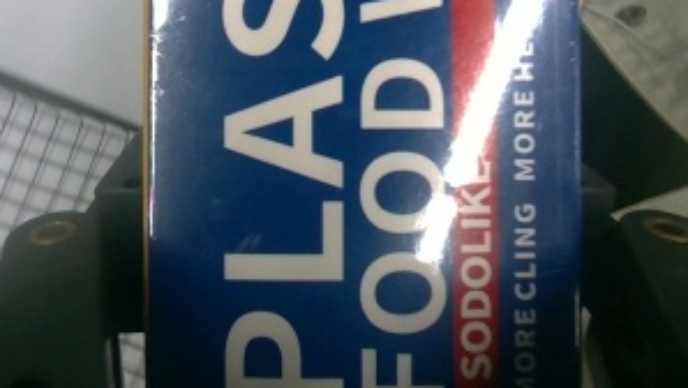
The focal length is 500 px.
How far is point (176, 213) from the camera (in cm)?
7.1
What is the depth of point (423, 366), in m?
0.067
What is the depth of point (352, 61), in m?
0.069
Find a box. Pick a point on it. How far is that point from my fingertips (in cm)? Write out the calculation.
Where the fingertips would meet: at (345, 163), depth: about 11.2 cm
Box: at (363, 250), depth: about 6.9 cm
Ahead = object depth - fingertip depth = 6.9 - 11.2 = -4.3 cm
Right of the fingertips: about -0.1 cm
Down from the fingertips: about 1.1 cm
Straight-line distance = sqrt(ahead^2 + right^2 + down^2) = sqrt((-4.3)^2 + (-0.1)^2 + 1.1^2) = 4.4 cm
